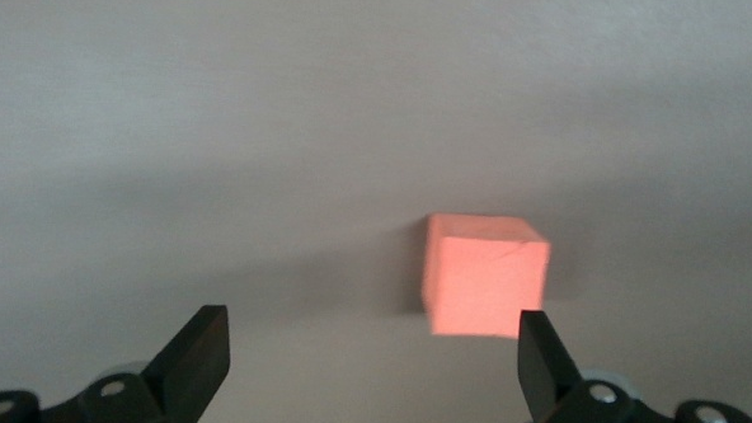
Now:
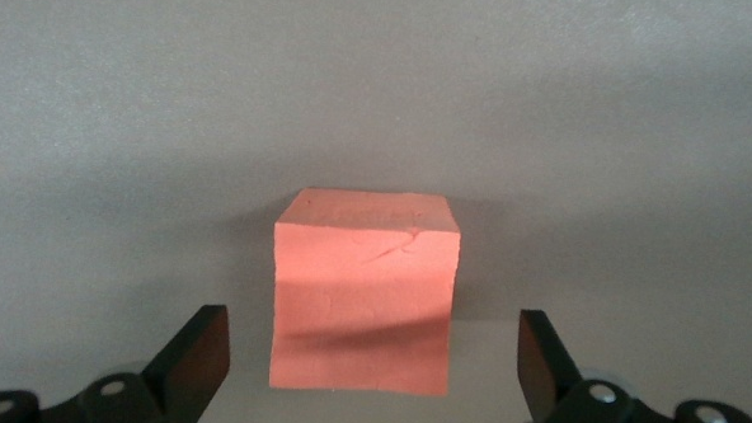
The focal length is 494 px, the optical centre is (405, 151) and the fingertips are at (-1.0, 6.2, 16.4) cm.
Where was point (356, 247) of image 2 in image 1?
[485, 250]
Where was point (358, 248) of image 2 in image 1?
[487, 251]
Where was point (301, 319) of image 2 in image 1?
[450, 297]
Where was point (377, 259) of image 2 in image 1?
[501, 258]
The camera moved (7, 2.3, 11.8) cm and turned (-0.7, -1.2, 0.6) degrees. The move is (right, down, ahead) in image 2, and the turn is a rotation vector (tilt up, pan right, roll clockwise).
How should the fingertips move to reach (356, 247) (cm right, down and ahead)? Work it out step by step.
Same point in image 1: (485, 250)
Lens distortion: small
Corrected for the turn = (485, 250) rotated by (0.7, 1.2, -0.6) degrees = (496, 243)
Parallax in x = 496 − 356 = 140 px
Pixels from centre = 496 − 405 = 91 px
Depth = (focal length × move right − pixels from centre × move ahead) ÷ parallax = (494 × 7 − 91 × 11.8) ÷ 140 = (3458 − 1073.8) ÷ 140 = 2384.2 ÷ 140 = 17.0 cm
Right of the camera = (x − centre x) × depth ÷ focal length = (356 − 405) × 17.0 ÷ 494 = -1.7 cm
Down from the camera = (y − centre y) × depth ÷ focal length = (247 − 151) × 17.0 ÷ 494 = 3.3 cm
From the fingertips = (right, down, depth) − fingertips = (-1.7, 3.3, 17.0) − (-1.0, 6.2, 16.4) = (-0.7, -2.9, 0.6) cm
Would the fingertips close on that exact spot? no
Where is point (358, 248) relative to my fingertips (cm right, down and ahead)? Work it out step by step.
Same point in image 1: (487, 251)
Lens distortion: small
Corrected for the turn = (487, 251) rotated by (0.7, 1.2, -0.6) degrees = (498, 244)
Parallax in x = 498 − 358 = 140 px
Pixels from centre = 498 − 405 = 93 px
Depth = (focal length × move right − pixels from centre × move ahead) ÷ parallax = (494 × 7 − 93 × 11.8) ÷ 140 = (3458 − 1097.4) ÷ 140 = 2360.6 ÷ 140 = 16.9 cm
Right of the camera = (x − centre x) × depth ÷ focal length = (358 − 405) × 16.9 ÷ 494 = -1.6 cm
Down from the camera = (y − centre y) × depth ÷ focal length = (248 − 151) × 16.9 ÷ 494 = 3.3 cm
From the fingertips = (right, down, depth) − fingertips = (-1.6, 3.3, 16.9) − (-1.0, 6.2, 16.4) = (-0.6, -2.9, 0.5) cm
Would the fingertips close on that exact spot? no
